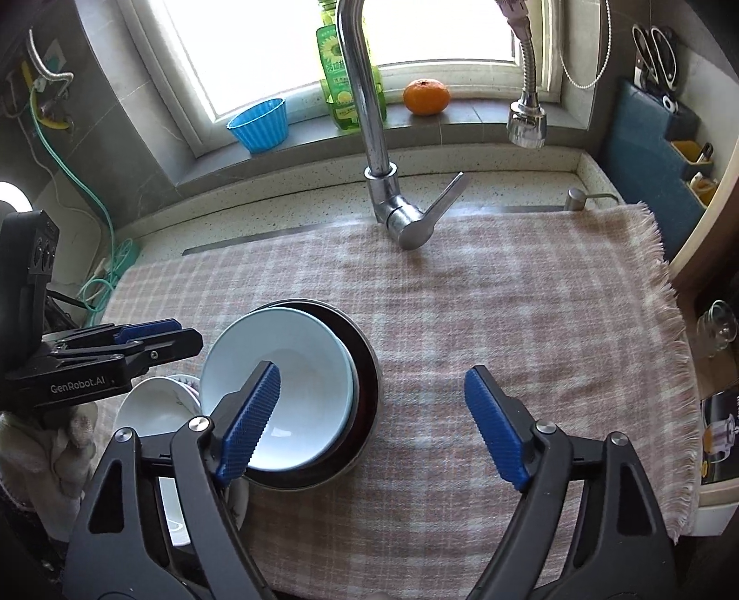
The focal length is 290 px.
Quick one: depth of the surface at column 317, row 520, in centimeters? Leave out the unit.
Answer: 19.1
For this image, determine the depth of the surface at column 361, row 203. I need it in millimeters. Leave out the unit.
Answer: 424
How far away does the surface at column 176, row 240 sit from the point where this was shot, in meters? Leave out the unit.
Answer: 0.500
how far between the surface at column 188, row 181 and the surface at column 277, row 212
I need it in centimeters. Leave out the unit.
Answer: 22.6
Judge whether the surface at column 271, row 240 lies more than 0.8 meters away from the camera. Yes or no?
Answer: No
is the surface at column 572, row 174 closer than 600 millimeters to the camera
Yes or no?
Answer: Yes
